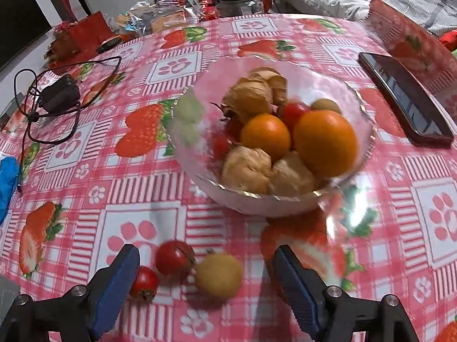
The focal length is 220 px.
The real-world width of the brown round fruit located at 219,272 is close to 2.4 cm.
